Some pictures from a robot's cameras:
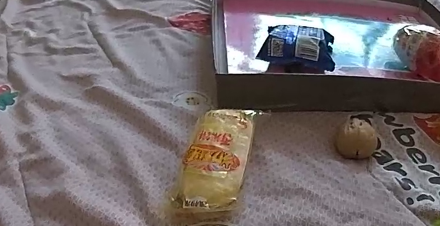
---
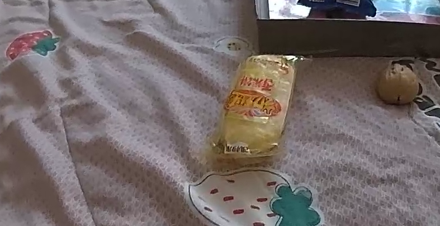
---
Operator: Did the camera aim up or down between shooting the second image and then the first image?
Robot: up
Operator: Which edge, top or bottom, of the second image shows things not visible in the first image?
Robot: bottom
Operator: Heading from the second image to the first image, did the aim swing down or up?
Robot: up
